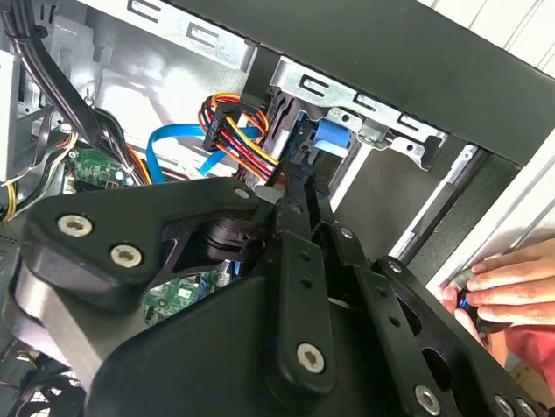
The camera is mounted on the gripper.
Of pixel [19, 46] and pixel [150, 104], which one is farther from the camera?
I'd go with pixel [150, 104].

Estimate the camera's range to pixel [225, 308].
The camera is 7.4cm from pixel [225, 308].

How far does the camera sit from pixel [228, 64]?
Roughly 13.6cm.

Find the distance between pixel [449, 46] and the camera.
Its depth is about 13.2cm.

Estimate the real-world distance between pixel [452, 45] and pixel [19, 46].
Estimated: 18.8cm.

